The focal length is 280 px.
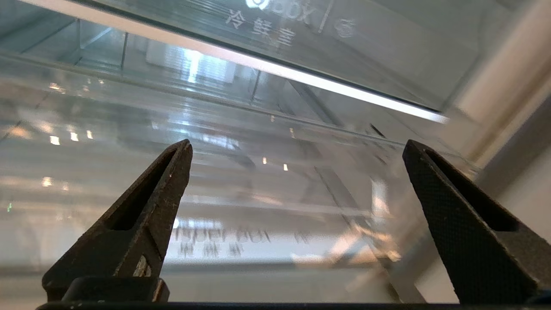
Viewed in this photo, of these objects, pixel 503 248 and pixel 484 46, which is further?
pixel 484 46

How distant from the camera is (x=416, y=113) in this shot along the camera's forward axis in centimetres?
25.8

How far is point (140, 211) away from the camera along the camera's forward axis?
3.60 inches

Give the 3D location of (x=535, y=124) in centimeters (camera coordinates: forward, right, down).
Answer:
(21.9, 20.8, -2.4)

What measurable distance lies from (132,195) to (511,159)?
0.28 meters

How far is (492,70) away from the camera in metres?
0.26

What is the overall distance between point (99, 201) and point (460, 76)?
0.35 meters

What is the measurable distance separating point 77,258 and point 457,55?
0.31 metres

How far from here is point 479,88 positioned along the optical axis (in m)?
0.27

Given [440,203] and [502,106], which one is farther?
[502,106]

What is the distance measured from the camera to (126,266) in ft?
0.22

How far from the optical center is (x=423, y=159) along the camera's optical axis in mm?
105

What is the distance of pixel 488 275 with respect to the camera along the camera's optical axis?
73 millimetres

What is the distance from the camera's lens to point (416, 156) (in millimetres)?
110

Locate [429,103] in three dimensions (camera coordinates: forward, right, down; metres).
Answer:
(0.282, 0.157, -0.051)

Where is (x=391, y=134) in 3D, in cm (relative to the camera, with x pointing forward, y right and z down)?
(29.2, 12.2, -2.1)

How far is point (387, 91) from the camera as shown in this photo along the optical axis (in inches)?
10.32

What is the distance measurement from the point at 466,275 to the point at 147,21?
0.694ft

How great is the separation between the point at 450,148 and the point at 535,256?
10.58 inches

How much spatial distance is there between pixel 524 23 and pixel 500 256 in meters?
0.27

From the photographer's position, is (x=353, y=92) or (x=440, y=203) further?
(x=353, y=92)
